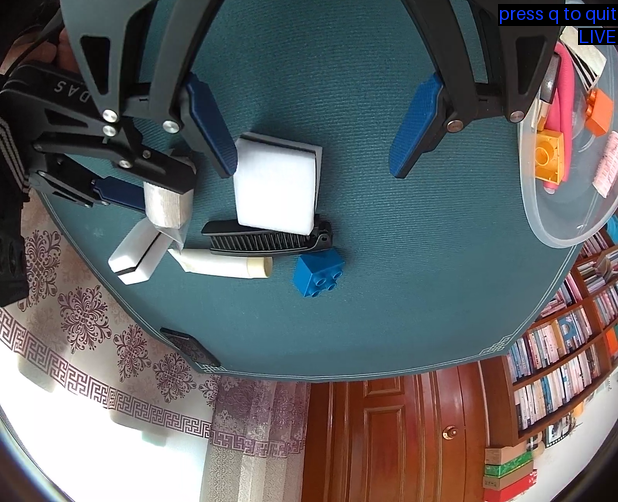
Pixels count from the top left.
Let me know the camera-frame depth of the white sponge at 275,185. 12.6 centimeters.
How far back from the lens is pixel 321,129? 12.9 centimeters.
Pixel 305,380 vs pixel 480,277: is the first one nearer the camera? No.
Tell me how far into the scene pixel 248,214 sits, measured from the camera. 14.1 centimeters.
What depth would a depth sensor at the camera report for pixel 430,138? 7.8 centimeters.
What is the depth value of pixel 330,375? 42.3 centimeters.
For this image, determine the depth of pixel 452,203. 15.4 centimeters.
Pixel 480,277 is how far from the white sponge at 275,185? 22.7 centimeters.
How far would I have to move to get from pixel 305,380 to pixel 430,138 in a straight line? 53.4 centimeters.
